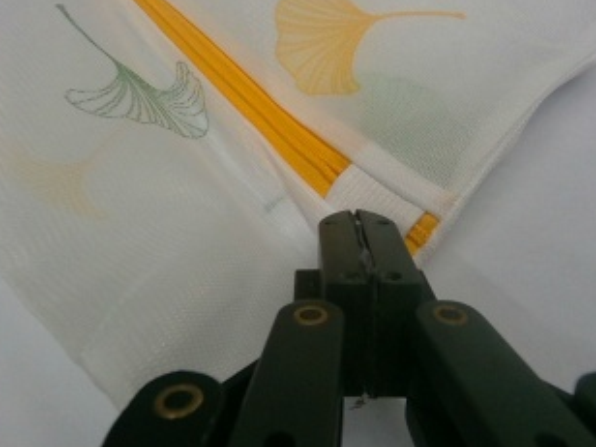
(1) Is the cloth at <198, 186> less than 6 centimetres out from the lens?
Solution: no
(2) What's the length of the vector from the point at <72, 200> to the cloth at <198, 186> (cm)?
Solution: 3.8
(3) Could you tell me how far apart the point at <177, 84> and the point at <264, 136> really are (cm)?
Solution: 4.2
